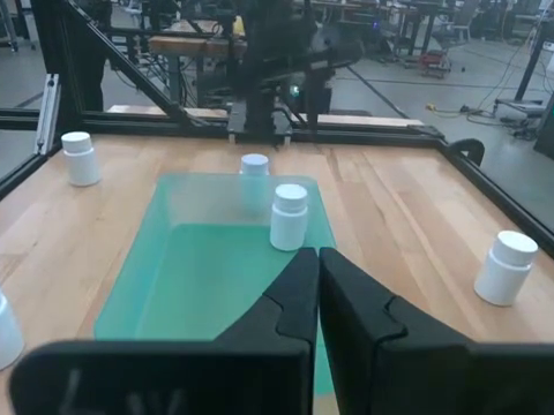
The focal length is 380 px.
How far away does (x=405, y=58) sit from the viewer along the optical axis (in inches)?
175.78

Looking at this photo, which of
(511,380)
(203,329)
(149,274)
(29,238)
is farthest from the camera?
(29,238)

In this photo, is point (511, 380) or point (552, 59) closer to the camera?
point (511, 380)

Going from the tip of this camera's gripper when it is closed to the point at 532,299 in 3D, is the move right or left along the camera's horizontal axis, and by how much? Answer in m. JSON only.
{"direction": "right", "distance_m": 0.261}

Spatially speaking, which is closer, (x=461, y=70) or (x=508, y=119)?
(x=508, y=119)

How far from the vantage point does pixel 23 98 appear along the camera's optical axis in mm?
2846

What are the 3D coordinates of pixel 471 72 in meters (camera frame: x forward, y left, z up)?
(4.370, -2.301, 1.605)

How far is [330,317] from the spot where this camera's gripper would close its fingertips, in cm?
2.3

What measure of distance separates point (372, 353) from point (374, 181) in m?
0.570

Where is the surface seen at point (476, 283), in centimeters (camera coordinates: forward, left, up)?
(39.9, -21.4, -8.1)

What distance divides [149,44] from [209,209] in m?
1.603

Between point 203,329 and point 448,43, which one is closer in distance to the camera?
point 203,329

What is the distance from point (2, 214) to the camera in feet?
1.509

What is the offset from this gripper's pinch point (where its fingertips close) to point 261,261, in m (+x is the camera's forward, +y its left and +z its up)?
(0.308, 0.028, -0.041)

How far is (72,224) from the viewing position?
0.453m

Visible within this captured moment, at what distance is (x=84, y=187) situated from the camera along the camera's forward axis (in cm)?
53.1

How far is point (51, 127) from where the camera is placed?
2.049 ft

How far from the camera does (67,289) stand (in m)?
0.359

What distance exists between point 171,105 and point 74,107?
0.171m

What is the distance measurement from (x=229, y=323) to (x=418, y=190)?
393 mm

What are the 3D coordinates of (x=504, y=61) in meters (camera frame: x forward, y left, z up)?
(4.196, -2.596, 1.663)

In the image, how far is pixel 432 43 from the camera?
4427mm

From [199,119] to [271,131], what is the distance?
0.474 feet

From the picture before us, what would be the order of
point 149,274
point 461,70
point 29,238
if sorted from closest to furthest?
point 149,274 → point 29,238 → point 461,70

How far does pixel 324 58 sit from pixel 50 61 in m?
0.509

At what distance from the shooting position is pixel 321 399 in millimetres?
276

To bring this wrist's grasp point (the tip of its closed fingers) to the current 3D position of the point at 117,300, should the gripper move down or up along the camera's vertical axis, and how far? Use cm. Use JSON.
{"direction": "down", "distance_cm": 5.0}
